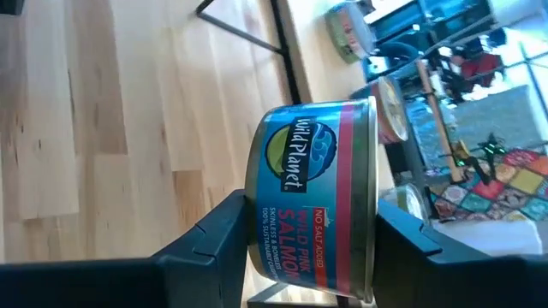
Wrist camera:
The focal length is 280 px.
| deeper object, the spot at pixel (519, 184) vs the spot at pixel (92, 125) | The spot at pixel (519, 184) |
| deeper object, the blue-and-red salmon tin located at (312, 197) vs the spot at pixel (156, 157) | The spot at pixel (156, 157) |
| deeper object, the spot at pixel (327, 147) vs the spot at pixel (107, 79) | The spot at pixel (107, 79) |
